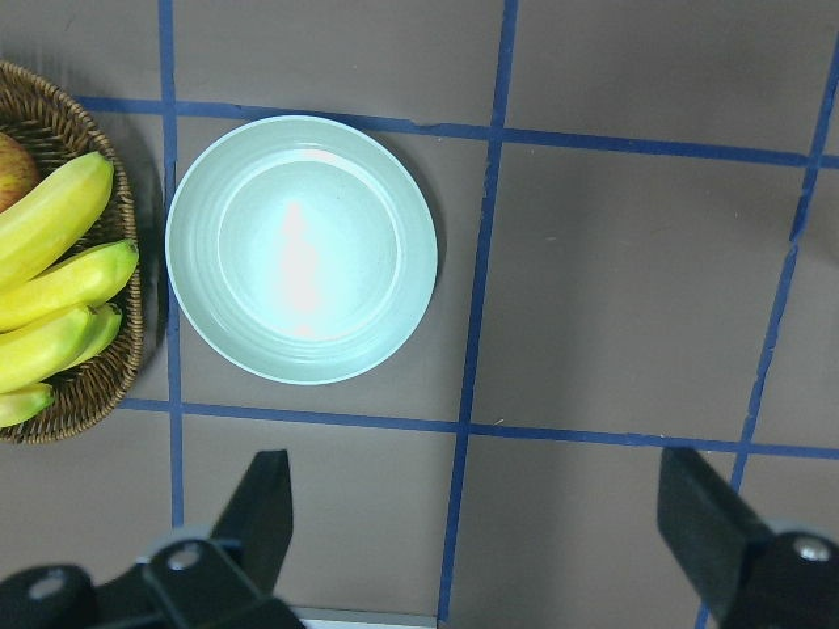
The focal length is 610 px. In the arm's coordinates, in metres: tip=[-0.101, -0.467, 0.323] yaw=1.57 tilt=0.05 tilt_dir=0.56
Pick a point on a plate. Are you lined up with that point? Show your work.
Plate: at (302, 241)
Where the gripper would land: (443, 260)
Error right in the picture ≈ -0.106 m
Error up in the picture ≈ 0.017 m
Picture right, in the arm's axes = (cos(yaw), sin(yaw)) = (cos(1.57), sin(1.57)) = (0.001, 1.000)
Picture up, in the arm's axes = (-sin(yaw), cos(yaw)) = (-1.000, 0.001)
Move = error right × picture right + error up × picture up = -0.106 × (0.001, 1.000) + 0.017 × (-1.000, 0.001) = (-0.017, -0.106) m
New position = tip + move = (-0.101, -0.467) + (-0.017, -0.106) = (-0.118, -0.573) m
Distance to move = √((-0.017)² + (-0.106)²) = 0.107 m
Lined up (within 0.02 m)? 0.107 ≥ 0.02, so no
